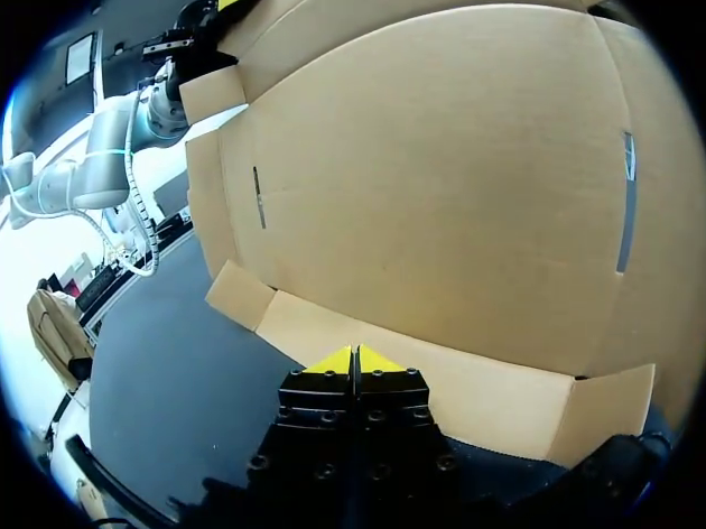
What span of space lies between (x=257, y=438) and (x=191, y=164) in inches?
8.05

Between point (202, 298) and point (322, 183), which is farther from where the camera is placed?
point (202, 298)

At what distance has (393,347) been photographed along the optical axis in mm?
117

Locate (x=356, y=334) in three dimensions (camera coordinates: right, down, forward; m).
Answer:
(0.002, 0.040, 0.131)

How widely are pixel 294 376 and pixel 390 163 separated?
0.291 ft

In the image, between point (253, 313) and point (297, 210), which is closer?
point (297, 210)

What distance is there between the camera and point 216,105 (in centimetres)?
11.4

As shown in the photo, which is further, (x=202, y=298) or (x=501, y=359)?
(x=202, y=298)

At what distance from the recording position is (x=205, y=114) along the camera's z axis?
0.112m

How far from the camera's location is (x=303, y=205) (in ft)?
0.415

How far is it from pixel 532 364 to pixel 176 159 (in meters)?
3.493

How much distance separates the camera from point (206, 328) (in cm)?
17.2

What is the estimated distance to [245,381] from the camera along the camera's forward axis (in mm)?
118

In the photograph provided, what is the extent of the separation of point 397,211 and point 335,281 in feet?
0.202

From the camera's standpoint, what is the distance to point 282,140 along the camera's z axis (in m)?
0.116

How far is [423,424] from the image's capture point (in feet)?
0.203

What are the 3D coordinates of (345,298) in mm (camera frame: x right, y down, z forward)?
(-4, 20, 136)

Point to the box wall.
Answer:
(444,186)
